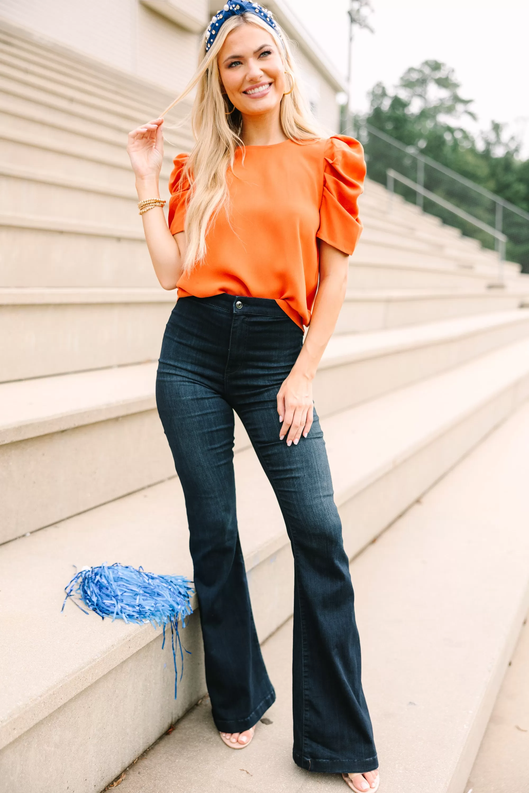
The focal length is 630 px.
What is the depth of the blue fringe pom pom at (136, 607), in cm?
134.9
